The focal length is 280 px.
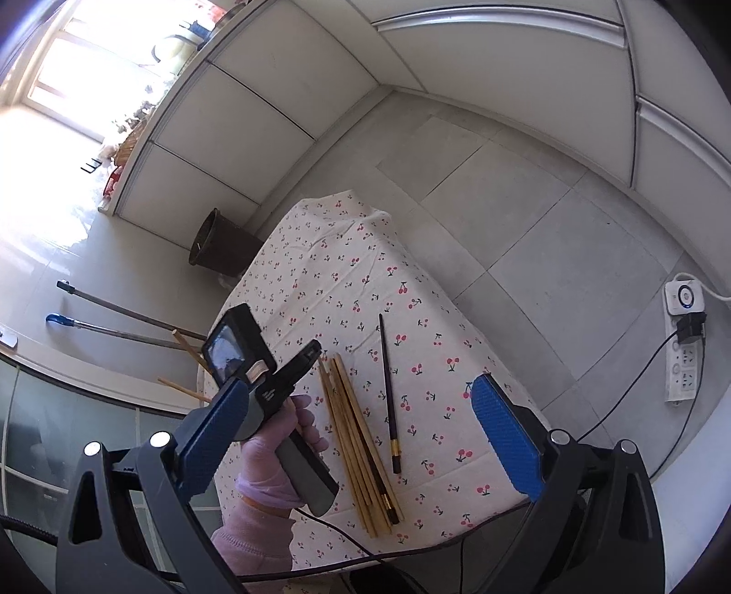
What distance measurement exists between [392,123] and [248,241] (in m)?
0.771

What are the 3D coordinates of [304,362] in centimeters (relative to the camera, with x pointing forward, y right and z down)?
(26.6, -5.4, 5.9)

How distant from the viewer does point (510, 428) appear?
0.254 feet

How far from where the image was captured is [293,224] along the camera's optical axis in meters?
0.577

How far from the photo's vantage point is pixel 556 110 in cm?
34.1

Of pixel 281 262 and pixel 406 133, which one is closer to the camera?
pixel 281 262

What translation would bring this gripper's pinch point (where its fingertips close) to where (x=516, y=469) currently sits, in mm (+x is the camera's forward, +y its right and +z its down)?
(-60, 50, 18)

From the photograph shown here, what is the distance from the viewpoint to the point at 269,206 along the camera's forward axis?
126.0cm

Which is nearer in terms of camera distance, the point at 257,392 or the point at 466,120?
the point at 257,392

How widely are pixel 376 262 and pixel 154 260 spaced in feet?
3.642

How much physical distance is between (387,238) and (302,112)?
936 millimetres

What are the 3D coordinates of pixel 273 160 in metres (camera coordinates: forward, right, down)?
(1.097, -0.388, -0.629)

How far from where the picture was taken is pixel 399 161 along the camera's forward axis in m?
0.849

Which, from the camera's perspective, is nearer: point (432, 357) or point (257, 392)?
point (257, 392)

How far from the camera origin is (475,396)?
0.345 feet

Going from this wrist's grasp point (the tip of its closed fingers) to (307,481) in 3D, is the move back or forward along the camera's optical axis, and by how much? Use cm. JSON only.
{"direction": "forward", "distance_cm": 8.8}

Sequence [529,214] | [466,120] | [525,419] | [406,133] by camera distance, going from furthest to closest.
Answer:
[406,133]
[466,120]
[529,214]
[525,419]

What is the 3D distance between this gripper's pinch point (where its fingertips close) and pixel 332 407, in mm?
251

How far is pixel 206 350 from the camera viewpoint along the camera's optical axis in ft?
0.930

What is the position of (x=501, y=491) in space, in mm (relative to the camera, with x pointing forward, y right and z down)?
(197, 134, 180)

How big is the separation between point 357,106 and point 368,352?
3.847ft

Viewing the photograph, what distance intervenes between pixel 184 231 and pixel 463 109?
4.285ft

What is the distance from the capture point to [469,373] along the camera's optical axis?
10.38 inches

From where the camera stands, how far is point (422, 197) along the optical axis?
2.412 ft

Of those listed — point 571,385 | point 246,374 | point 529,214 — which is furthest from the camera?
point 529,214

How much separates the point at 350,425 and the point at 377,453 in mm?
52

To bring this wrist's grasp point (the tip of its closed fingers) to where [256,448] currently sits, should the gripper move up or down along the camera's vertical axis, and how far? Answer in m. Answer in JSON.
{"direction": "down", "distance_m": 0.092}
